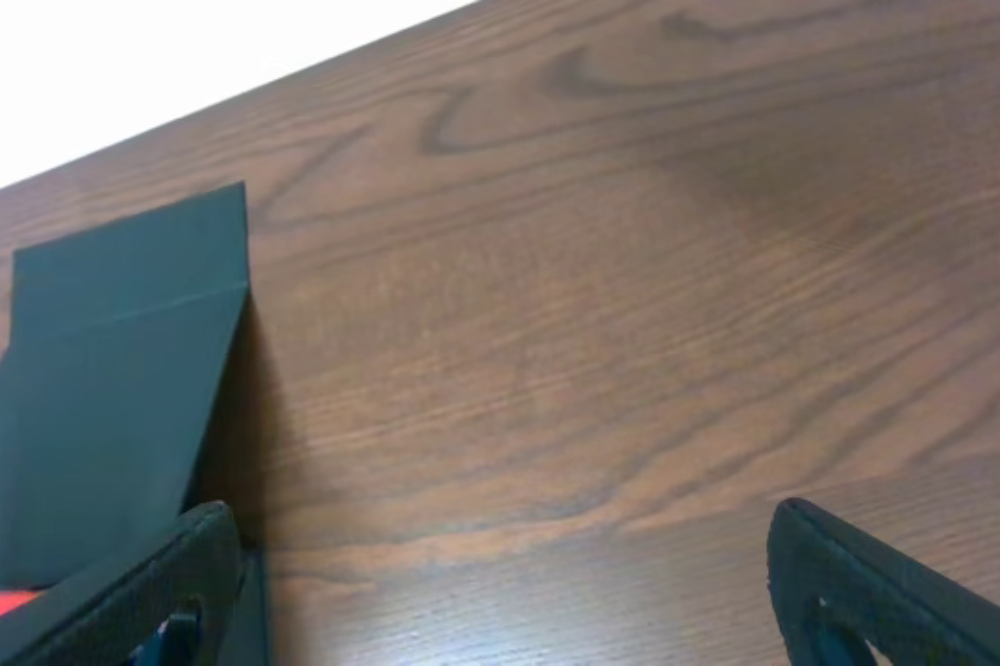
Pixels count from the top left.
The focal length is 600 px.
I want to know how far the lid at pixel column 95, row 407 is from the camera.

The depth is 36.3 centimeters.

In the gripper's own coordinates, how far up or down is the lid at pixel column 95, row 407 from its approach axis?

It's 12.3 centimeters down in the gripper's frame.

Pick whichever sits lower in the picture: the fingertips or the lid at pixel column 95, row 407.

The fingertips are lower in the picture.

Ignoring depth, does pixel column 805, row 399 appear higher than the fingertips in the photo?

Yes.

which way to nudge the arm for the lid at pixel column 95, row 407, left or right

That's left.

